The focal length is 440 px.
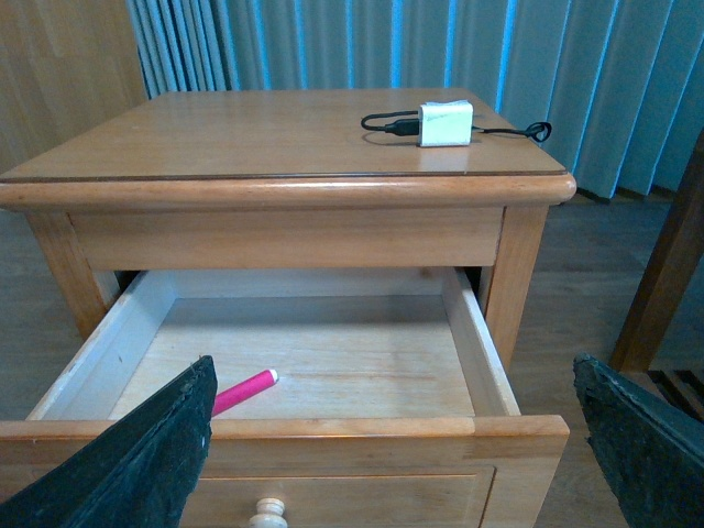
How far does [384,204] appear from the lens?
354 mm

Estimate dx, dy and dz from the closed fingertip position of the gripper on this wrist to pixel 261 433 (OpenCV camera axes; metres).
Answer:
(-0.061, 0.073, 0.152)

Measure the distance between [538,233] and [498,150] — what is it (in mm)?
87

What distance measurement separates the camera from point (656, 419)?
0.075m

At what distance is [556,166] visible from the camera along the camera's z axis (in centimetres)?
36.2

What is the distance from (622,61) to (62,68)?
5.414ft

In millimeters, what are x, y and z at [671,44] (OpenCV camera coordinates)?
(946, -669, 1290)

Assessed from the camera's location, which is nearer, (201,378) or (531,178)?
(201,378)

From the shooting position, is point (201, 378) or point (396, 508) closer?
point (201, 378)

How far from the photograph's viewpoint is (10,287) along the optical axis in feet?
3.595

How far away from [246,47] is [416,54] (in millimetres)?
489

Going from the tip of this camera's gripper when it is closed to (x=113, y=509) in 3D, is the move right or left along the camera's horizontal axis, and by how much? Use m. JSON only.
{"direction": "left", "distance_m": 0.044}

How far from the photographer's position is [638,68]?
4.283ft

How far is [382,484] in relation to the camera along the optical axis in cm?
27.6

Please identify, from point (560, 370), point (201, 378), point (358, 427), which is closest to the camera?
point (201, 378)

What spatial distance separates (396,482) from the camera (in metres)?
0.275

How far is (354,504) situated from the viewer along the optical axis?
11.31 inches

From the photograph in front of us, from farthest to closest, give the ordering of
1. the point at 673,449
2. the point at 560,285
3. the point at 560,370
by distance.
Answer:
the point at 560,285, the point at 560,370, the point at 673,449

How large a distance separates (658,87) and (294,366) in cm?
152.7

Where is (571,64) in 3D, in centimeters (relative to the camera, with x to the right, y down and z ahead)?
(68.3, -64.2, 135.6)

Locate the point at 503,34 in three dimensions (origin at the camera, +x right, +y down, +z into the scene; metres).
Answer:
(0.438, -0.685, 1.267)

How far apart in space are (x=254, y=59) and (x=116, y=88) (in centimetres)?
41.0

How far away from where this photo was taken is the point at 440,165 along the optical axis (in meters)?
0.367

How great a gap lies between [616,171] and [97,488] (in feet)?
5.694

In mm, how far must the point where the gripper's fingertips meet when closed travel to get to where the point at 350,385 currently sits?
332

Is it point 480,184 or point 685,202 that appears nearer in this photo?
point 480,184

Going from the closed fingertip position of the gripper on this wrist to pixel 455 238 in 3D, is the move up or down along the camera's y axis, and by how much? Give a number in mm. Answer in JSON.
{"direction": "up", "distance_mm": 50}
